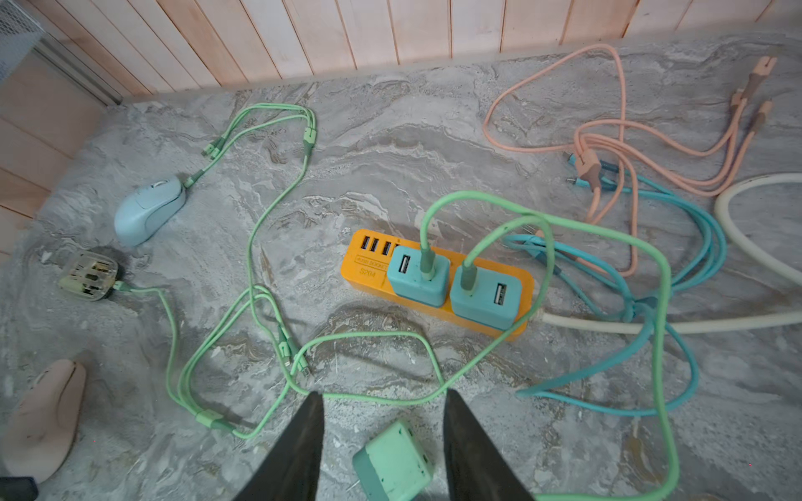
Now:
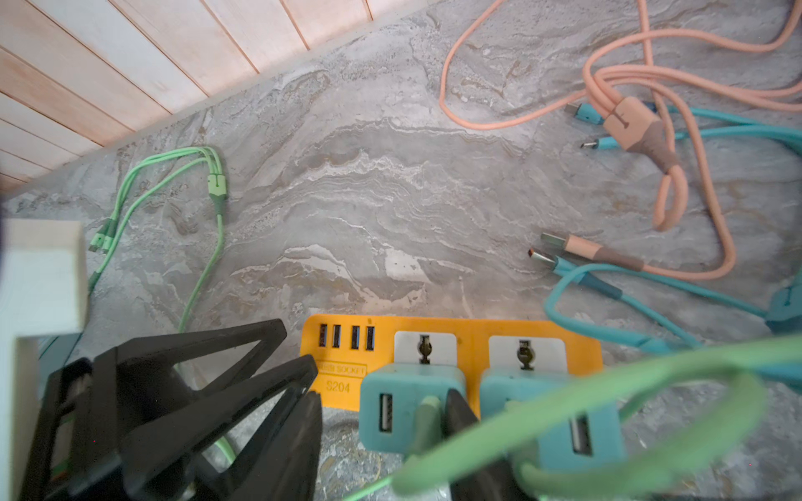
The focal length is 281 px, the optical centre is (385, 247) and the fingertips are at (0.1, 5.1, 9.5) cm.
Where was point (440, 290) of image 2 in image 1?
[447, 243]
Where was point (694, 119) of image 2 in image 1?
[637, 182]
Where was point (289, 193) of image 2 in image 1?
[360, 156]
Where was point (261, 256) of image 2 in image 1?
[329, 192]
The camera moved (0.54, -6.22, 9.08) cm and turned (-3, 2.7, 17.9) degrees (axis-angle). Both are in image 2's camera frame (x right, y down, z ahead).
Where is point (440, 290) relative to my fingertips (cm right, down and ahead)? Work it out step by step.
Same point in image 1: (447, 243)
Lens distortion: small
With the camera's turn undone = (447, 243) rotated by (3, -2.7, -17.9) degrees = (427, 212)
Parallax in y = 212 − 290 = -78 px
Pixels from centre = 212 − 247 = -35 px
Depth = (focal length × move down − pixels from centre × move ahead) ÷ parallax = (281 × (-6.22) − (-35) × 9.08) ÷ (-78) = (-1747.82 − (-317.8)) ÷ (-78) = -1430.02 ÷ (-78) = 18.3 cm
Right of the camera ≈ 3.6 cm
Down from the camera ≈ 2.6 cm
From the fingertips = (right, down, depth) − fingertips = (3.6, 2.6, 18.3) − (0.1, 5.1, 9.5) = (3.5, -2.5, 8.8) cm
If I closed now, would that point be between the fingertips? no
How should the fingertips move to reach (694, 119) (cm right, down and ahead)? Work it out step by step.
Same point in image 1: (637, 182)
Lens distortion: small
With the camera's turn undone = (637, 182) rotated by (3, -2.7, -17.9) degrees = (586, 98)
Parallax in x = 586 − 694 = -108 px
Pixels from centre = 586 − 385 = 201 px
Depth = (focal length × move right − pixels from centre × move ahead) ÷ parallax = (281 × 0.54 − 201 × 9.08) ÷ (-108) = (151.74 − 1825.08) ÷ (-108) = -1673.34 ÷ (-108) = 15.5 cm
Right of the camera ≈ 17.2 cm
Down from the camera ≈ -6.6 cm
From the fingertips = (right, down, depth) − fingertips = (17.2, -6.6, 15.5) − (0.1, 5.1, 9.5) = (17.1, -11.7, 6.0) cm
If I closed now, would that point be between the fingertips? no
